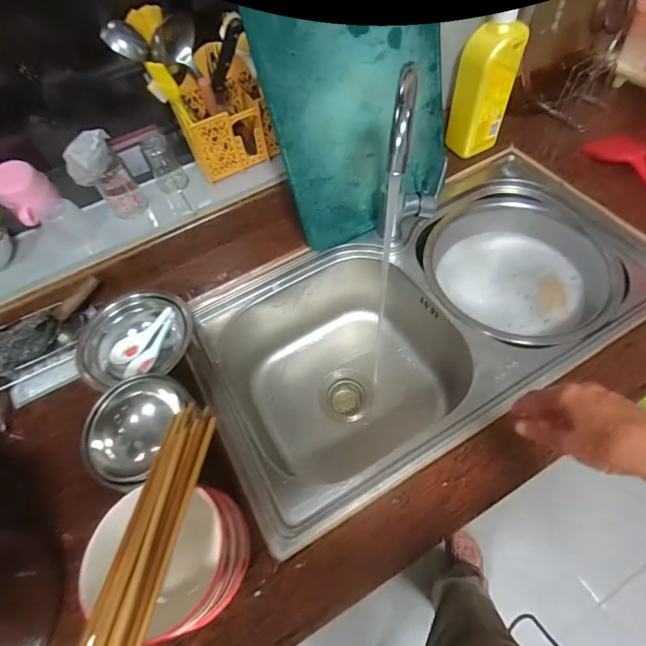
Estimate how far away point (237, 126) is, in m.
0.608
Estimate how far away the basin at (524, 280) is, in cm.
71.9
